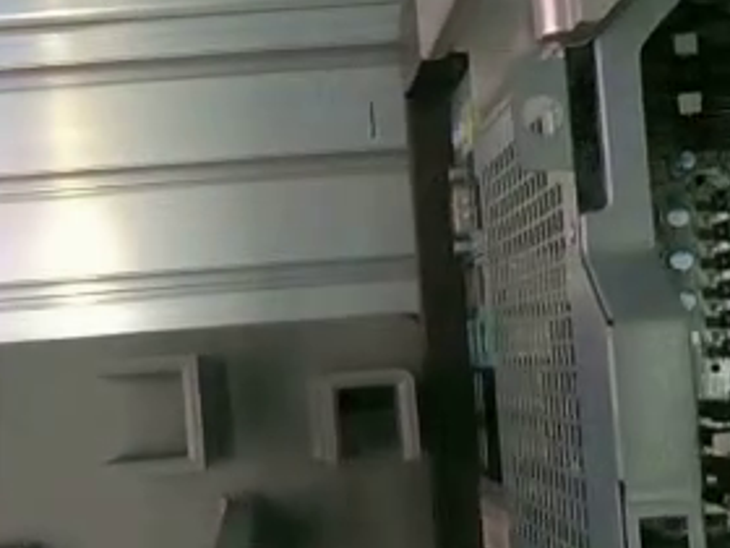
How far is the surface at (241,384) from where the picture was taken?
365 millimetres.
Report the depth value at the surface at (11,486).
354 millimetres.
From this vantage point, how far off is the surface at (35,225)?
368 millimetres.
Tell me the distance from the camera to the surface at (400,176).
381 millimetres.
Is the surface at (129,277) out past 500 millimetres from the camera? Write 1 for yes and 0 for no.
0
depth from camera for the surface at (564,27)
223 millimetres.
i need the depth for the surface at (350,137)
381 millimetres.
